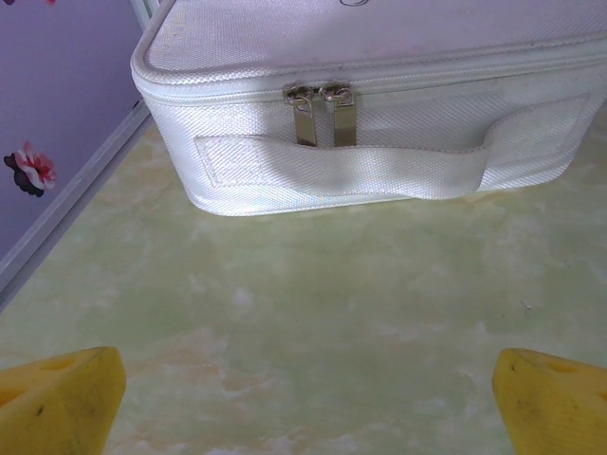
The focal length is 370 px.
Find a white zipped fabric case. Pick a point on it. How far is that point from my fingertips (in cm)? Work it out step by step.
Where the fingertips would meet: at (307, 343), depth: about 9.5 cm
White zipped fabric case: at (380, 115), depth: about 17.1 cm
Ahead = object depth - fingertip depth = 17.1 - 9.5 = 7.6 cm
Right of the fingertips: about 3.5 cm
Down from the fingertips: about -8.1 cm
Straight-line distance = sqrt(ahead^2 + right^2 + down^2) = sqrt(7.6^2 + 3.5^2 + (-8.1)^2) = 11.6 cm
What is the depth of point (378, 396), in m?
0.154
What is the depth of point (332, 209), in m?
0.226
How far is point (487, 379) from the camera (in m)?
0.154
